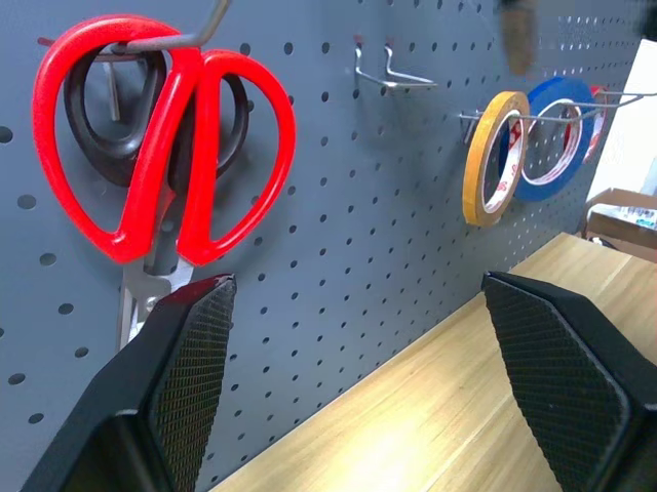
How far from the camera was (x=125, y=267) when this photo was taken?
16.2 cm

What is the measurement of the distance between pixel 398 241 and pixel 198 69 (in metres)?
0.219

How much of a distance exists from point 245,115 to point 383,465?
258 mm

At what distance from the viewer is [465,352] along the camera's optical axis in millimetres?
390

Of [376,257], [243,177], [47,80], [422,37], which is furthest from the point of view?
[376,257]

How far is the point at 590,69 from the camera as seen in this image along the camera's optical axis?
1.491ft

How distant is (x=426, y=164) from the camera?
0.311 metres

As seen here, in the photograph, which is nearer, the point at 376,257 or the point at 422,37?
the point at 422,37

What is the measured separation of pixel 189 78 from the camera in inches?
5.16

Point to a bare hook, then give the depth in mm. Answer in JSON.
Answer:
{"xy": [390, 72], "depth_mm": 249}

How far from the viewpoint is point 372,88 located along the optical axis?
0.247 m

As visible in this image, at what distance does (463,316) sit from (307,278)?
24.2 cm

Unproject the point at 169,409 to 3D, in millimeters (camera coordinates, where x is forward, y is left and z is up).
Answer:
(64, 25, -26)

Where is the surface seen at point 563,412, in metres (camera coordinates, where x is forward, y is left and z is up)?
(0.074, -0.043, -0.030)

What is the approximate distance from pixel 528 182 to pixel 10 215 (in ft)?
1.345

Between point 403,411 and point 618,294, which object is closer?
point 403,411

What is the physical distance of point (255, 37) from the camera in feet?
0.609

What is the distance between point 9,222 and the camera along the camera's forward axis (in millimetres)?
147
